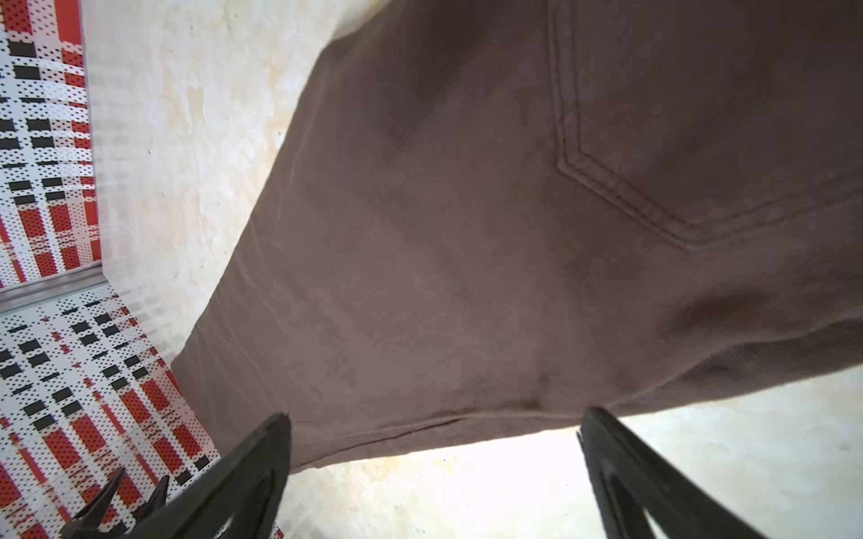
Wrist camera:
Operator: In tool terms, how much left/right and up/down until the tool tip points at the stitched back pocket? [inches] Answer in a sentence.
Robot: Aiming the tool tip at the stitched back pocket without moving forward requires 4.1 inches right and 3.5 inches up.
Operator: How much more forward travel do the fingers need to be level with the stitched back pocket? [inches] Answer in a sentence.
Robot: For the fingertips to be even with the stitched back pocket, the arm must advance 2.6 inches.
